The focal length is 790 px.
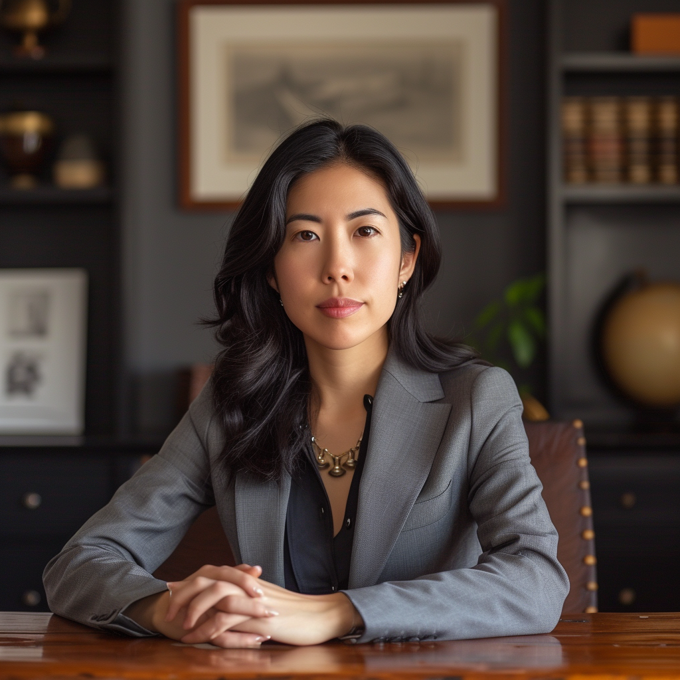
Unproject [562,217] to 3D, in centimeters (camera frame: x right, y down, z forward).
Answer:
(83, -46, 292)

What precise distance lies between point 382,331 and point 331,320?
212 millimetres

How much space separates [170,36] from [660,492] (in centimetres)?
255

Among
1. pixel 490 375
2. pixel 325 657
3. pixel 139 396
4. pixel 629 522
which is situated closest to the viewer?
pixel 325 657

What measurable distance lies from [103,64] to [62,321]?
1028mm

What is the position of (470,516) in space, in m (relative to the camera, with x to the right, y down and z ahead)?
(0.24, 0.32, 1.43)

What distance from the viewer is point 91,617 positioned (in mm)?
1135

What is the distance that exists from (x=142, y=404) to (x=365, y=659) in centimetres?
251

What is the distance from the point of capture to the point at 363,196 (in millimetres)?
1479

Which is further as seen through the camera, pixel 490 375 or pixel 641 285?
pixel 641 285

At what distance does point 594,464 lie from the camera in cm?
261

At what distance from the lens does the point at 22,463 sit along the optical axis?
2713 millimetres

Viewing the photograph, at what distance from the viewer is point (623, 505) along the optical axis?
8.54 feet

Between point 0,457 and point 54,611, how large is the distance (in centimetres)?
164

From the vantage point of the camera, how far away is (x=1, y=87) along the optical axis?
325cm

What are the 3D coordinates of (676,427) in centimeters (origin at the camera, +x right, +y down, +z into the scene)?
(122, 32, 286)

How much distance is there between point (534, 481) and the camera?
50.7 inches

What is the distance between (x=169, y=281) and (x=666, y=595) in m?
2.19

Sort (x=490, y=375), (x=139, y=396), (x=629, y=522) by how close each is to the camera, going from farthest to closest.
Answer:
1. (x=139, y=396)
2. (x=629, y=522)
3. (x=490, y=375)

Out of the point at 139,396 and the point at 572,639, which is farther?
the point at 139,396

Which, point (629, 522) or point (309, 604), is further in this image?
point (629, 522)

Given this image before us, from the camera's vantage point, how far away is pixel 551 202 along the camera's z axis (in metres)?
2.88

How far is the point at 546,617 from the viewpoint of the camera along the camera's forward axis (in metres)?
1.08
